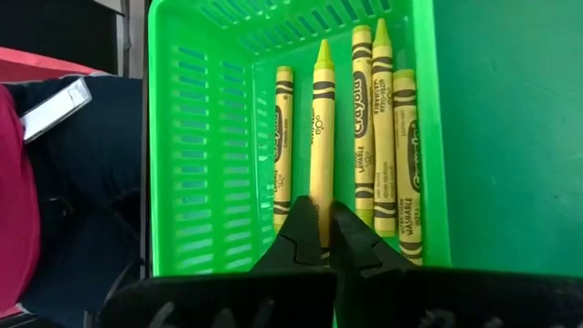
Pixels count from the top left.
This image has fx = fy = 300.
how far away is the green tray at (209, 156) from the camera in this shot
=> Approx. 149 millimeters.
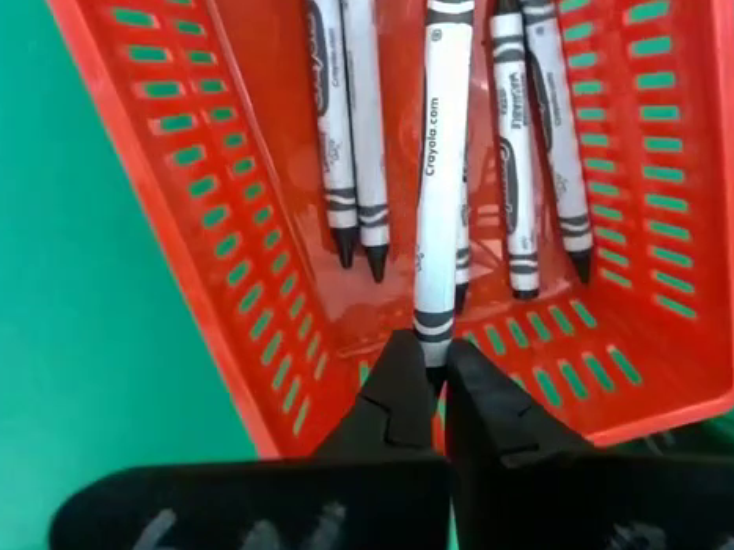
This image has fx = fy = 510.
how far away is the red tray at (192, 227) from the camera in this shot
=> Approx. 105 millimeters.
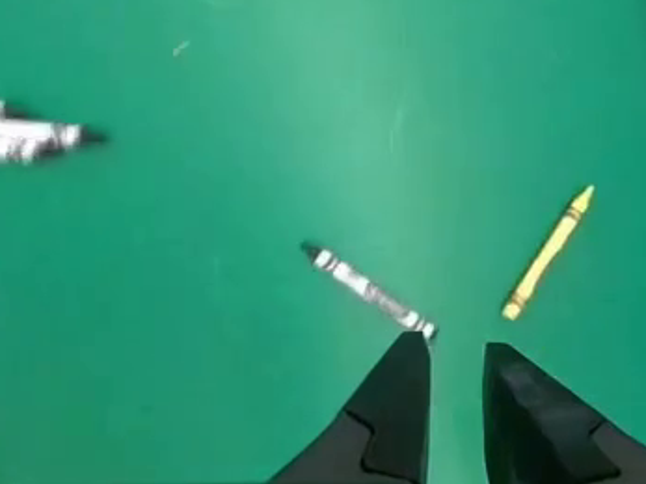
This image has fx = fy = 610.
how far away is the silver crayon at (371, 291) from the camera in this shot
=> Approx. 331 millimeters.
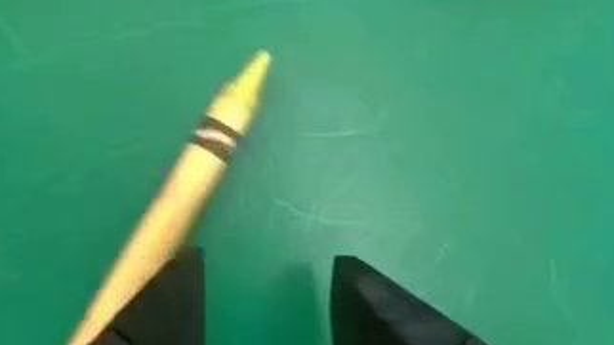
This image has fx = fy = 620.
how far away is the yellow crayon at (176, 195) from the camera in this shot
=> Approx. 123 millimeters.
